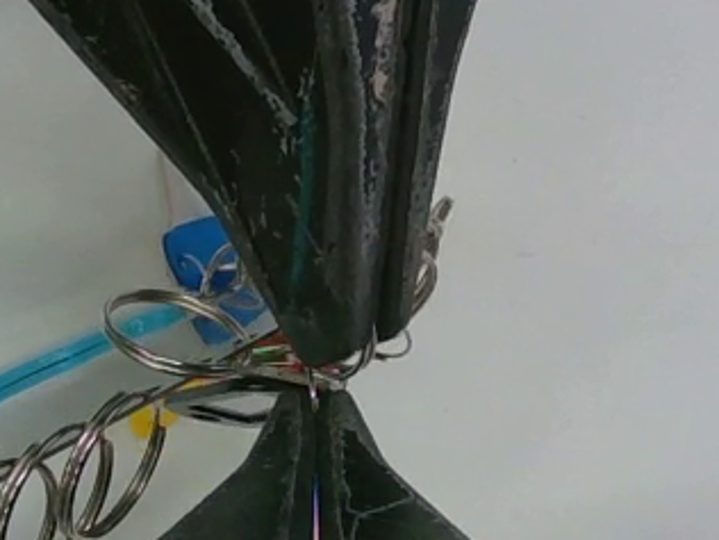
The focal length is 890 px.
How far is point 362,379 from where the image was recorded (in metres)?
0.309

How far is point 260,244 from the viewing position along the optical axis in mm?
123

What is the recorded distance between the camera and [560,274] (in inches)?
14.42

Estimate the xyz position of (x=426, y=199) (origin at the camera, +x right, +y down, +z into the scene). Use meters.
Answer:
(0.009, -0.009, 0.118)

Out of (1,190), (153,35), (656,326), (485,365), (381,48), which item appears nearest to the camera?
(381,48)

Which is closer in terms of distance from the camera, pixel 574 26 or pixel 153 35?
pixel 153 35

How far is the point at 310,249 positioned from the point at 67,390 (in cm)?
16.5

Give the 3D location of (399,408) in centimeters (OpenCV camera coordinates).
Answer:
(1.4, 4.9, 31.5)

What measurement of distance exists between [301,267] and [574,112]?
0.293m

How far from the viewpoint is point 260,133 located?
115 mm

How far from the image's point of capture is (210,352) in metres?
0.277

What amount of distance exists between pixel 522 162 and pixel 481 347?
8.0 centimetres

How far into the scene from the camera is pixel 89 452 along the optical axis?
246 mm

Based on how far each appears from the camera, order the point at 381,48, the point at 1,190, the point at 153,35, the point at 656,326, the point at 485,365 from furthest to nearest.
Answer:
1. the point at 656,326
2. the point at 485,365
3. the point at 1,190
4. the point at 153,35
5. the point at 381,48

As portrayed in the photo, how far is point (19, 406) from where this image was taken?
24.8cm

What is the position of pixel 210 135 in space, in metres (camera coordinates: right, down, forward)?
(-0.021, -0.018, 0.123)

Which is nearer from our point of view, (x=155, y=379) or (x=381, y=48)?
(x=381, y=48)

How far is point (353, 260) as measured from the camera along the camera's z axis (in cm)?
11.3

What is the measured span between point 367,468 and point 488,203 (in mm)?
257

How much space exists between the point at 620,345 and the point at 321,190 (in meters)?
0.295

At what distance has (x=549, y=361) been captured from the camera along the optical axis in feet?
1.167

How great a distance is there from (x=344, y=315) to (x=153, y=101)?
0.041m

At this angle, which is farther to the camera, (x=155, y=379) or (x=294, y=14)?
(x=155, y=379)
